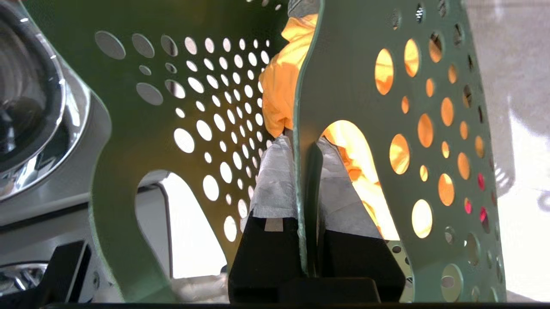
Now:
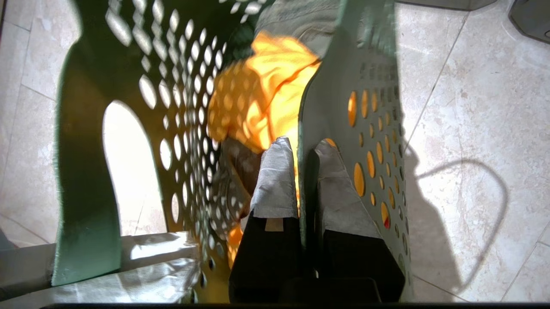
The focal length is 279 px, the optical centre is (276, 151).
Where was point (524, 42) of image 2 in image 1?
out of view
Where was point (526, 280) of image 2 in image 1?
out of view
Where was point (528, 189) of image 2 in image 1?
out of view
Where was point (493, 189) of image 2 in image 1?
out of view
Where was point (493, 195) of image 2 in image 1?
out of view
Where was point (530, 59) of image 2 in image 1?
out of view
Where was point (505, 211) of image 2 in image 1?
out of view
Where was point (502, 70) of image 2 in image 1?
out of view
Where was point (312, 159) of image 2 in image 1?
on the gripper
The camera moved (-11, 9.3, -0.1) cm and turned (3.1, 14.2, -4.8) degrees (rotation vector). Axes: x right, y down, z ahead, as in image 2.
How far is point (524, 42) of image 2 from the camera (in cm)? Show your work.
Same point in image 1: out of view, so can't triangulate
Estimated depth ≈ 63.1 cm
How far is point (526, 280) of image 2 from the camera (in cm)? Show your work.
Same point in image 1: out of view, so can't triangulate
Estimated depth ≈ 64.4 cm
